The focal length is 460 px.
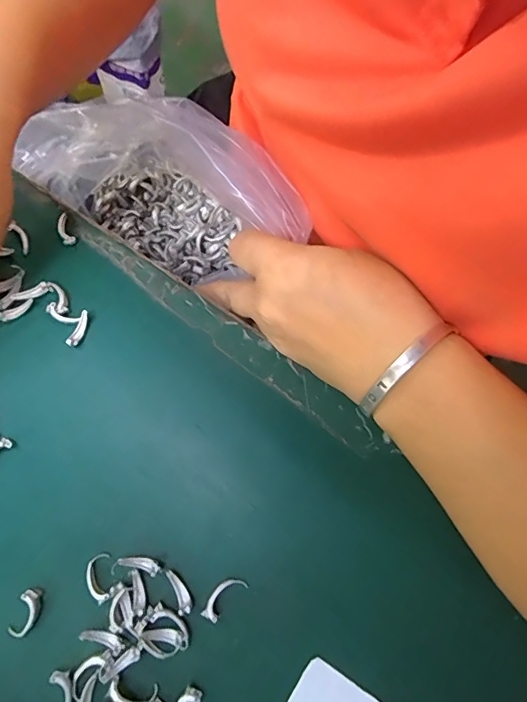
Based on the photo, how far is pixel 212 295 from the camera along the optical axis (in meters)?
0.273

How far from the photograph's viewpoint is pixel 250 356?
9.77 inches

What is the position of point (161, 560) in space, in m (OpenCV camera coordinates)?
(-0.049, 0.101, 0.221)

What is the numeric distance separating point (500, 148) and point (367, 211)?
0.228 ft

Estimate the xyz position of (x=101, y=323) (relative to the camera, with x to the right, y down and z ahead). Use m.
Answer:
(-0.089, -0.015, 0.253)

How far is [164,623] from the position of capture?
0.695 ft

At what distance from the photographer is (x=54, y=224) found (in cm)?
26.6

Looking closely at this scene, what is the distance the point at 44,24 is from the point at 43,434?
20.0 centimetres

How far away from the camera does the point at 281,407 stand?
242 millimetres

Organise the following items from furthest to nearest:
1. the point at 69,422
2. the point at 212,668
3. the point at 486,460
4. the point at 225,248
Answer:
the point at 225,248, the point at 69,422, the point at 212,668, the point at 486,460

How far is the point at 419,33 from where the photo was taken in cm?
16.8

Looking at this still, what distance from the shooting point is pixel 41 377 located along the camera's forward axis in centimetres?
24.4

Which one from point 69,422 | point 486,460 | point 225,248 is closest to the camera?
point 486,460

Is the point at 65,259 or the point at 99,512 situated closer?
the point at 99,512

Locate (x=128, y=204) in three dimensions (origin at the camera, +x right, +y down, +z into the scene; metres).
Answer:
(-0.111, -0.121, 0.377)

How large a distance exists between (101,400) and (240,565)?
0.110m

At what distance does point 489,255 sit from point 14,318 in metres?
0.236

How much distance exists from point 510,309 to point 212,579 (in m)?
0.179

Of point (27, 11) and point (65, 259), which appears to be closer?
point (27, 11)

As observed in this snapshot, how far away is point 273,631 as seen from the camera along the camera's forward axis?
21.5 cm

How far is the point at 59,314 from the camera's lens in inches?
9.87

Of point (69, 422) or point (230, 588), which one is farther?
point (69, 422)

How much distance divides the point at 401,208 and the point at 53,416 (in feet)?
0.653
